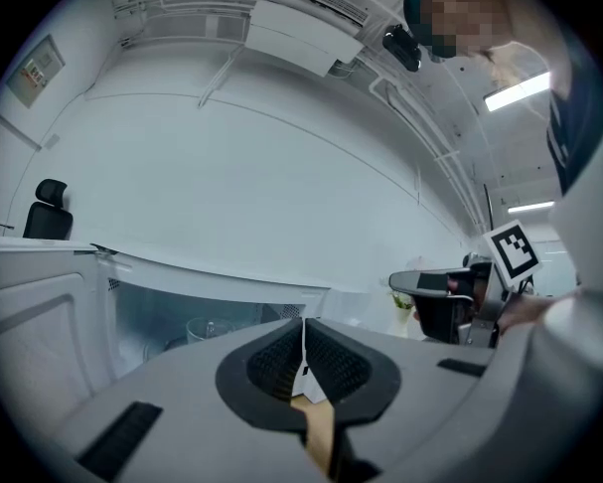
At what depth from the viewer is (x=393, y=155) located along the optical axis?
1681 mm

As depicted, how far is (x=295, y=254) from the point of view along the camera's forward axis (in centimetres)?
101.5

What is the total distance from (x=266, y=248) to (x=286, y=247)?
13.3 centimetres

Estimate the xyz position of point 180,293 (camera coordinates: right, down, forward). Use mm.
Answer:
(-142, 61, 143)

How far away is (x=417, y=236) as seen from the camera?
170.1cm

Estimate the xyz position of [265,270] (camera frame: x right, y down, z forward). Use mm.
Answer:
(-227, 186, 926)

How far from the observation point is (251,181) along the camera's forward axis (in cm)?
94.1

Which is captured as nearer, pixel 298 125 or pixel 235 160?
pixel 235 160

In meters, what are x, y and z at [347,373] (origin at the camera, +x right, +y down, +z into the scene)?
(0.024, 0.069, 0.062)

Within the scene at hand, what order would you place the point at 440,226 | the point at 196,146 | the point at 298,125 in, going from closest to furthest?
the point at 196,146 < the point at 298,125 < the point at 440,226

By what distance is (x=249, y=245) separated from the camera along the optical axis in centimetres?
90.2

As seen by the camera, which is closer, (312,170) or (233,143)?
(233,143)

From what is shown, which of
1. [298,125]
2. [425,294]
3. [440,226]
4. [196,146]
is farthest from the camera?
[440,226]

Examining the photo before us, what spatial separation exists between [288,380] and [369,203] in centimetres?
151.0

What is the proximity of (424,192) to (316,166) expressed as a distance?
198.8 cm

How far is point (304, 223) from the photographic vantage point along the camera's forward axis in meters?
1.064

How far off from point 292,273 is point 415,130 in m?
2.179

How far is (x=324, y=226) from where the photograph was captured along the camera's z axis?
1.126 metres

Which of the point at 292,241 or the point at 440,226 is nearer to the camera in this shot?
the point at 292,241

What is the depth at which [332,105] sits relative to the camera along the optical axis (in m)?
1.340

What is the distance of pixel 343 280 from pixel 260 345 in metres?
1.174

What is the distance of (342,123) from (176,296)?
1923mm

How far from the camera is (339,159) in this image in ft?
4.161
